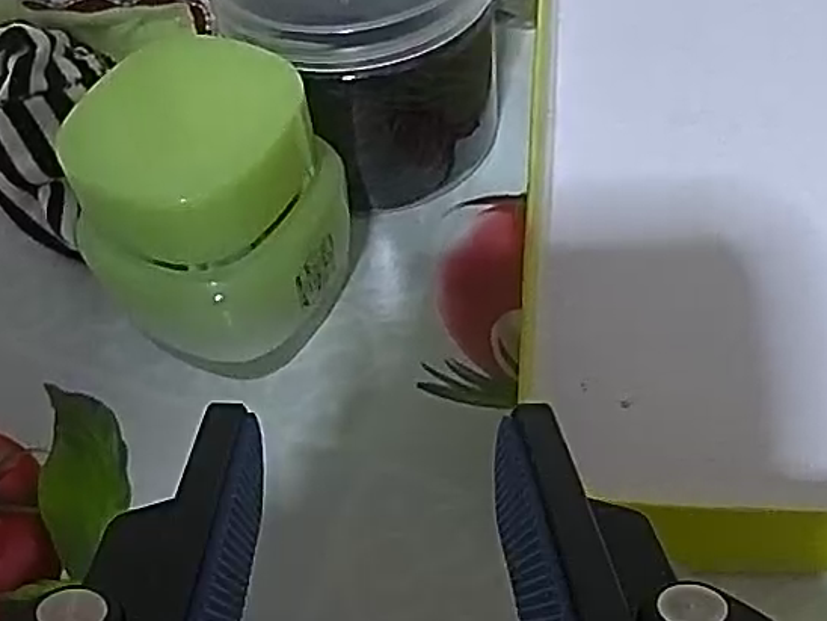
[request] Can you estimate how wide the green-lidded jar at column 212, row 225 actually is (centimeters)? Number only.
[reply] 5.7
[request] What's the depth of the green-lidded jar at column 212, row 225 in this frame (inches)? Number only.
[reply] 6.8
